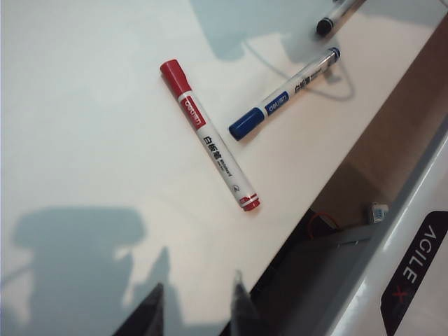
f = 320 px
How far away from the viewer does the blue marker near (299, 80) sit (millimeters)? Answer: 297mm
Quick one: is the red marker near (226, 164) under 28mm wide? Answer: Yes
